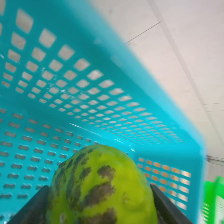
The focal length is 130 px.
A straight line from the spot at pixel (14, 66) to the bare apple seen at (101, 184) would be 8.9 centimeters long.
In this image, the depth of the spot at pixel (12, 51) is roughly 7.0 centimeters.
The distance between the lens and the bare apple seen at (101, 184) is 6.0 centimeters.
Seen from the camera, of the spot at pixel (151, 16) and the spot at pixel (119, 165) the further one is the spot at pixel (151, 16).
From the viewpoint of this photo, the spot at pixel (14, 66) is 7.9 centimeters away.
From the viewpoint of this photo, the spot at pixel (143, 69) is 8.9 centimeters away.
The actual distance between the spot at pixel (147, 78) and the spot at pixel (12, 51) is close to 8.7 centimeters.
